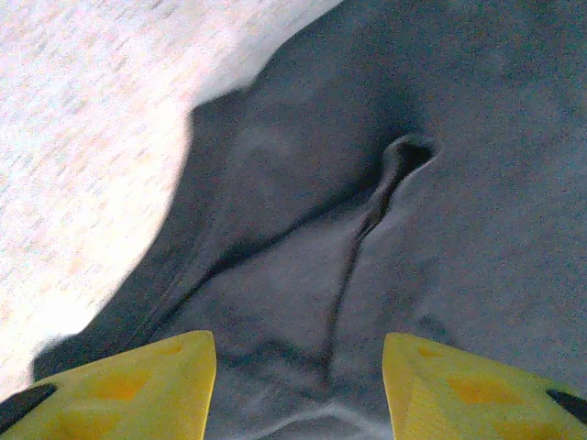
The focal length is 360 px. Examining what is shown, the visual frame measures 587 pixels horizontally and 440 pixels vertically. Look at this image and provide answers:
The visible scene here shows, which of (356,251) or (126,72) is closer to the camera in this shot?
(126,72)

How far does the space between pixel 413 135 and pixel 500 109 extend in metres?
0.058

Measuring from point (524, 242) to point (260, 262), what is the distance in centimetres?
17.1

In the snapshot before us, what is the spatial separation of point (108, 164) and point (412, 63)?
6.75 inches

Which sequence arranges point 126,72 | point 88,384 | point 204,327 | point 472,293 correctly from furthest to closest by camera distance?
point 472,293 → point 204,327 → point 126,72 → point 88,384

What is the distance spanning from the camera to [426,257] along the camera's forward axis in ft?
0.720

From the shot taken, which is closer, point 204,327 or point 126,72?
point 126,72

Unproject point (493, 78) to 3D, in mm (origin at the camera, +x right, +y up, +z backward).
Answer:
(118, 83, -208)

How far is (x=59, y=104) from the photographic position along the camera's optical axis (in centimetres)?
17.2

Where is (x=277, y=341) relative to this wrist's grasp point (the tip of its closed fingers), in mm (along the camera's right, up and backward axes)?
(-11, -38, -118)

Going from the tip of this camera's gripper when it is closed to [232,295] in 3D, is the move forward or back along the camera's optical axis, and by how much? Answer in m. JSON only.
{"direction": "forward", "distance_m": 0.109}

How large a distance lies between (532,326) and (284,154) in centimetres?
20.7

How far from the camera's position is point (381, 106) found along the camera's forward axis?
0.199 m

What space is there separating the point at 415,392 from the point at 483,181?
183 mm

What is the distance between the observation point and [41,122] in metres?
0.171

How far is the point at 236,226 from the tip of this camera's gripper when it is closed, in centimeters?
11.3

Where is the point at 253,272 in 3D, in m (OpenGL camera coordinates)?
(-0.023, -0.030, -0.202)

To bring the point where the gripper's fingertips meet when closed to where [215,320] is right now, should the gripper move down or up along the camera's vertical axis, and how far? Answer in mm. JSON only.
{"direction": "down", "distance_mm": 23}

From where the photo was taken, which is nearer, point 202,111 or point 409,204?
point 202,111

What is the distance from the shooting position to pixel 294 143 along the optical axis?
0.194 meters

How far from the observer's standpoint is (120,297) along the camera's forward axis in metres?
0.192

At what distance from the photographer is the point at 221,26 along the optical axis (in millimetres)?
178

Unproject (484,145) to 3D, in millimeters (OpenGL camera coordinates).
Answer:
(115, 45, -214)

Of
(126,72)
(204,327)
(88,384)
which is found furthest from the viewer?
(204,327)

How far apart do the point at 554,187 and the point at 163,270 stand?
0.806ft

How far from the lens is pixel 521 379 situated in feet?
0.217

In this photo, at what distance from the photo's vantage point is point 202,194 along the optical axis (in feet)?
0.624
